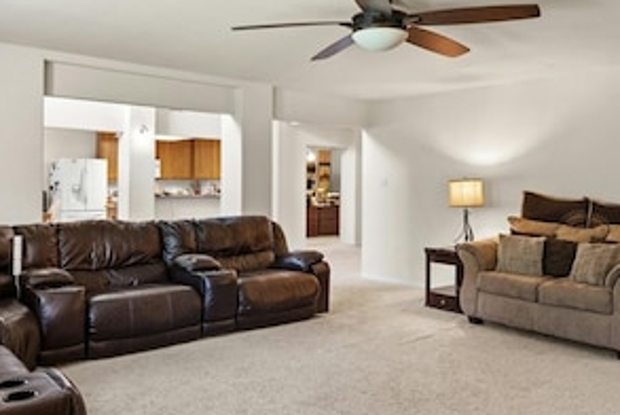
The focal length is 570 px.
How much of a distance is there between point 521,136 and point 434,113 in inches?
46.5

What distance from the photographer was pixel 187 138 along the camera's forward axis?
9.60 m

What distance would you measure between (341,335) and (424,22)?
2714mm

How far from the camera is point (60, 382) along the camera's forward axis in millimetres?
2294

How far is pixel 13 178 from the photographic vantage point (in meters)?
4.92

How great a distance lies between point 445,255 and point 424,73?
72.7 inches

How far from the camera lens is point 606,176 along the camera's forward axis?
5359 mm

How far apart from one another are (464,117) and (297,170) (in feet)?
7.68

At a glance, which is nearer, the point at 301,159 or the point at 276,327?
the point at 276,327

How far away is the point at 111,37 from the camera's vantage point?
14.5ft

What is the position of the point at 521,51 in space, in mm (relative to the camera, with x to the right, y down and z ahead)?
(1711, -1271, 4636)

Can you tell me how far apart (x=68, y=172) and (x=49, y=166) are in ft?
2.05

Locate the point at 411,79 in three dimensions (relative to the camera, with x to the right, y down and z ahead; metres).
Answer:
(1.05, -1.34, 5.92)

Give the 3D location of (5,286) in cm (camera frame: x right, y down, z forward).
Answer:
(-224, 57, 418)

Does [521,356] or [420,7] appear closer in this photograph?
[420,7]

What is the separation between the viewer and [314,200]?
12748 mm

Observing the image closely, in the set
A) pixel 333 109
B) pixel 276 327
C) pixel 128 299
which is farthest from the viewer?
pixel 333 109

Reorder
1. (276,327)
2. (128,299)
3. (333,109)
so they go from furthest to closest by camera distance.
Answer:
(333,109), (276,327), (128,299)

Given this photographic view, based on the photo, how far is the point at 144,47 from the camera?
478cm

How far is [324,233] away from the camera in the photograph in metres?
12.6

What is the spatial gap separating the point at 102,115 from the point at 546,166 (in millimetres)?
6119

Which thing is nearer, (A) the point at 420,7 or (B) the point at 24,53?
(A) the point at 420,7

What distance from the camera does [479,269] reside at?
5211 millimetres
